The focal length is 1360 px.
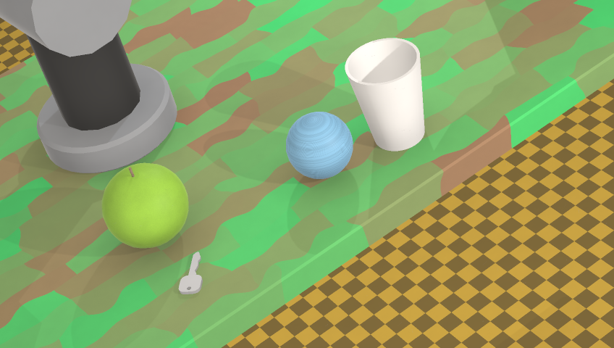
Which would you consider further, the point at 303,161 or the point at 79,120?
the point at 79,120

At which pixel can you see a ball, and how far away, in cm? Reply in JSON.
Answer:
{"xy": [319, 145], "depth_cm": 125.0}

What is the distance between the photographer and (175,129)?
1.41m

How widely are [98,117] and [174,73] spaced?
142 millimetres

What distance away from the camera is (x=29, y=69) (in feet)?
5.09

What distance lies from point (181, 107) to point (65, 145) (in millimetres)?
134

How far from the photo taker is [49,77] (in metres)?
1.35

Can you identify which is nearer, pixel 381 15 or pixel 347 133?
pixel 347 133

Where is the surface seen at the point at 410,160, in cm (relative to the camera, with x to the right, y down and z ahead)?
(9.9, -1.3, 128.5)

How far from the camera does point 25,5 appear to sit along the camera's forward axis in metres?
1.24

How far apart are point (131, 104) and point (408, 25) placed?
1.009 feet

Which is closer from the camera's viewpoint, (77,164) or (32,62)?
(77,164)

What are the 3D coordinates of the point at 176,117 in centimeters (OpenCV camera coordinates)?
(-13.6, -5.9, 141.3)

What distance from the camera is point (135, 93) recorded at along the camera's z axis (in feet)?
4.55

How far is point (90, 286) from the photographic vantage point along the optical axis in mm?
1255

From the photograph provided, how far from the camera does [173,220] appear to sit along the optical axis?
1240 millimetres

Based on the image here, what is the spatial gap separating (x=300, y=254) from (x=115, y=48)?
0.30 m

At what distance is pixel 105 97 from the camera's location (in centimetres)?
135.4
